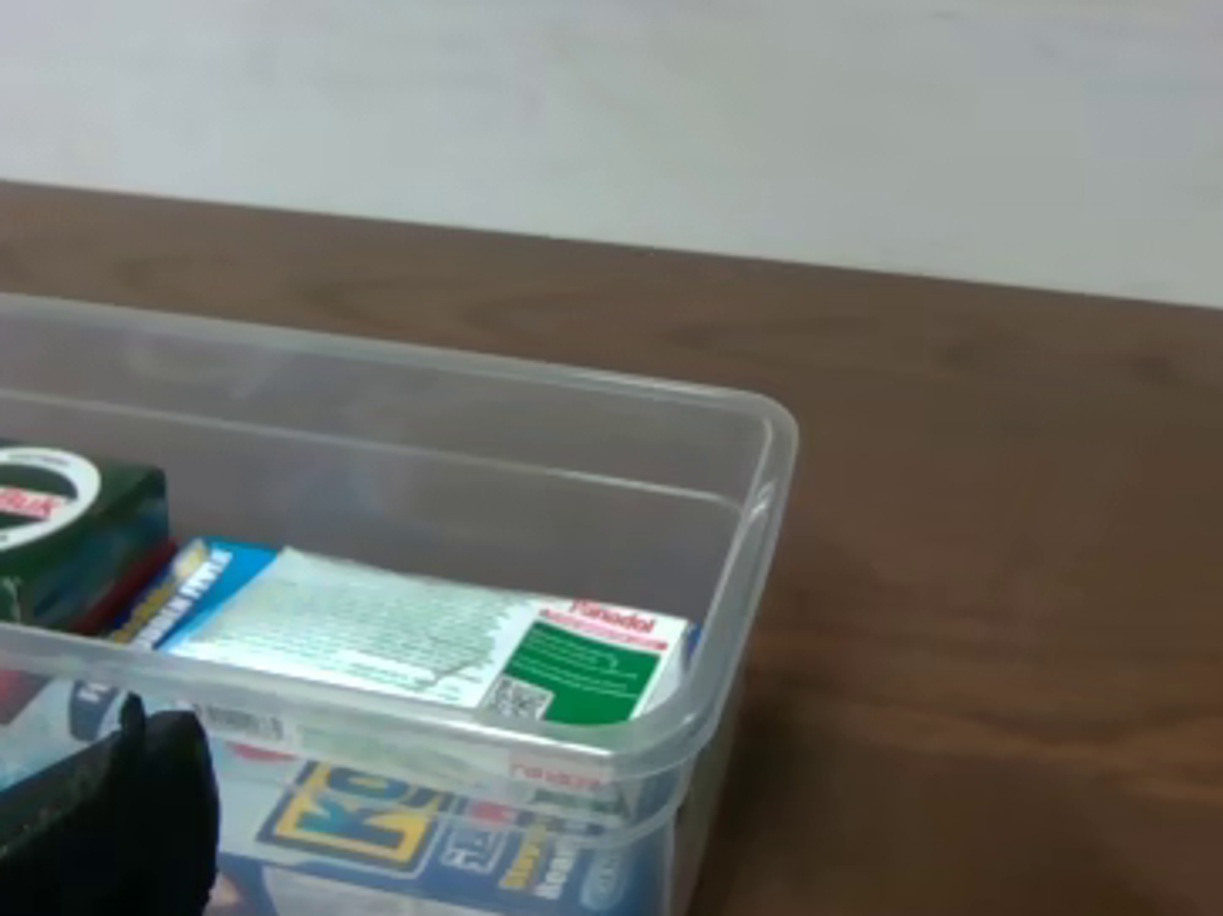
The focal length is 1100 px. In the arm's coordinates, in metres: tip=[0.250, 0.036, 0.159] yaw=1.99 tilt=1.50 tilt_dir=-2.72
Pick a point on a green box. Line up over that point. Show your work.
Green box: at (1, 537)
Where the gripper would land: below the picture
Gap right in the picture ≈ -0.203 m
Gap up in the picture ≈ 0.170 m
Picture right, in the arm's axes = (cos(yaw), sin(yaw)) = (cos(1.99), sin(1.99)) = (-0.407, 0.913)
Picture up, in the arm's axes = (-sin(yaw), cos(yaw)) = (-0.913, -0.407)
Move = gap right · picture right + gap up · picture up = -0.203 · (-0.407, 0.913) + 0.170 · (-0.913, -0.407) = (-0.073, -0.255) m
New position = tip + move = (0.250, 0.036) + (-0.073, -0.255) = (0.177, -0.219) m
Distance to move = √((-0.073)² + (-0.255)²) = 0.265 m
Already lined up (within 0.02 m)? 0.265 ≥ 0.02, so no
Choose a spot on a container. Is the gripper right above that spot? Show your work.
Container: at (486, 469)
Where the gripper would land: below the picture
Gap right in the picture ≈ -0.079 m
Gap up in the picture ≈ 0.205 m
Picture right, in the arm's axes = (cos(yaw), sin(yaw)) = (cos(1.99), sin(1.99)) = (-0.407, 0.913)
Picture up, in the arm's axes = (-sin(yaw), cos(yaw)) = (-0.913, -0.407)
Move = gap right · picture right + gap up · picture up = -0.079 · (-0.407, 0.913) + 0.205 · (-0.913, -0.407) = (-0.155, -0.156) m
New position = tip + move = (0.250, 0.036) + (-0.155, -0.156) = (0.095, -0.120) m
Distance to move = √((-0.155)² + (-0.156)²) = 0.220 m
Lined up (within 0.02 m)? 0.220 ≥ 0.02, so no
